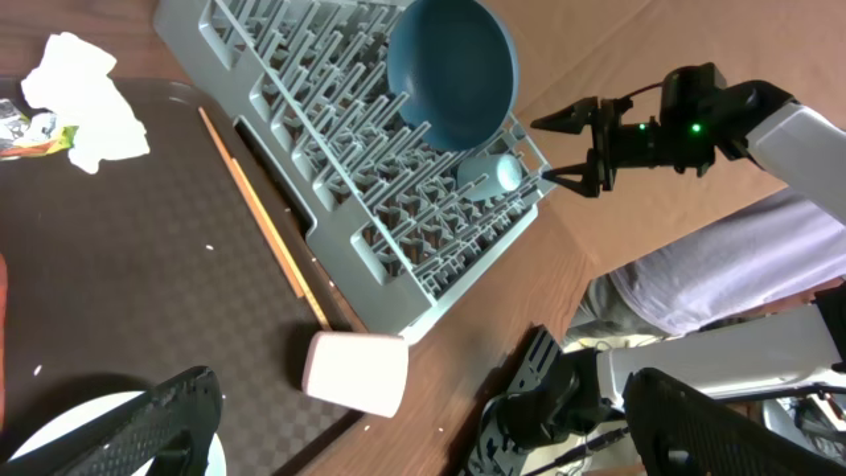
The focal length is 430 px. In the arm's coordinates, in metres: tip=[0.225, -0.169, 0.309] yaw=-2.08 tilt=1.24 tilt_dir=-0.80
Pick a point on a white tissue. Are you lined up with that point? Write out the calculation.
White tissue: pixel (69, 86)
Spot straight below the gripper: below the image
Offset right in the image ≈ -0.171 m
Offset up in the image ≈ 0.301 m
Image right, in the arm's axes = (cos(yaw), sin(yaw)) = (cos(-2.08), sin(-2.08)) = (-0.487, -0.873)
Image up, in the arm's axes = (-sin(yaw), cos(yaw)) = (0.873, -0.487)
Move = offset right × image right + offset up × image up = -0.171 × (-0.487, -0.873) + 0.301 × (0.873, -0.487) = (0.346, 0.003) m
Target = tip + move = (0.225, -0.169) + (0.346, 0.003) = (0.571, -0.166) m
Length of the move = √(0.346² + 0.003²) = 0.346 m
Lined up (within 0.02 m)? 0.346 ≥ 0.02, so no
